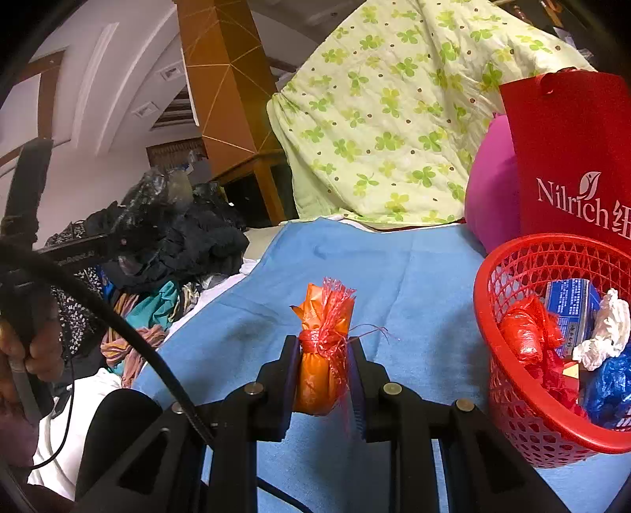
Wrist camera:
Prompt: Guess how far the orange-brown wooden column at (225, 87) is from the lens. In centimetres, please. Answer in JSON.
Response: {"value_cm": 93.0}

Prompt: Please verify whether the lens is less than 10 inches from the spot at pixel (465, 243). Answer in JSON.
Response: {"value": false}

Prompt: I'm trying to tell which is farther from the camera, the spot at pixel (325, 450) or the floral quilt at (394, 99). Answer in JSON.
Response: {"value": "floral quilt at (394, 99)"}

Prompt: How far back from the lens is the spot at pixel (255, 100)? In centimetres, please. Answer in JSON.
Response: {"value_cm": 102.8}

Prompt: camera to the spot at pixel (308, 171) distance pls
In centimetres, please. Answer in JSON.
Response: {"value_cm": 117.0}

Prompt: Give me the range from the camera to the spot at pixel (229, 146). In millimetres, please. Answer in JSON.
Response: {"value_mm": 1111}

